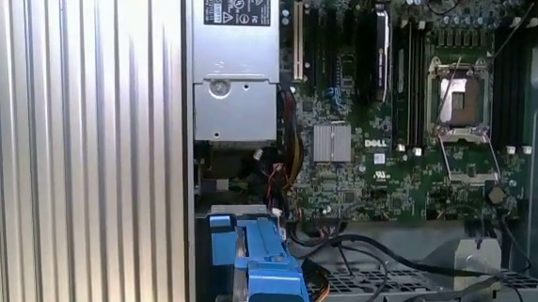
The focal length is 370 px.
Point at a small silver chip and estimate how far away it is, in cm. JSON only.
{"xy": [332, 146], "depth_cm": 42.3}
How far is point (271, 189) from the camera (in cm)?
38.2
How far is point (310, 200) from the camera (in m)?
0.434
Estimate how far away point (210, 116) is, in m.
0.281
